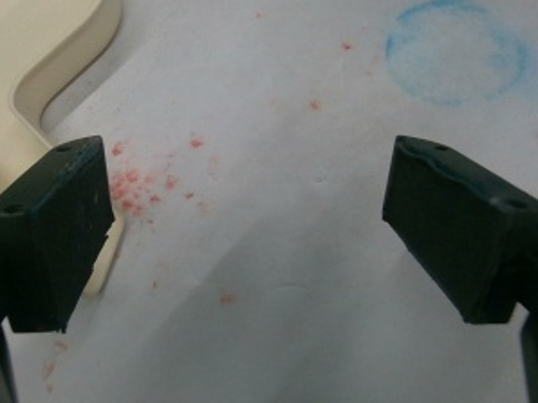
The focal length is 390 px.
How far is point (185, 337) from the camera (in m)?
0.121
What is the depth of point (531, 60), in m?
0.132
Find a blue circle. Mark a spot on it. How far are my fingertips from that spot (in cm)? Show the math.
Where the fingertips would meet: at (245, 169), depth ≈ 10.8 cm
Blue circle: at (457, 58), depth ≈ 13.8 cm
Forward = object depth - fingertip depth = 13.8 - 10.8 = 3.0 cm
Right of the fingertips ≈ 7.7 cm
Down from the fingertips ≈ -4.1 cm
Straight-line distance = √(forward² + right² + down²) = √(3.0² + 7.7² + (-4.1)²) = 9.2 cm
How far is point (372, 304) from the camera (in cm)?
11.3
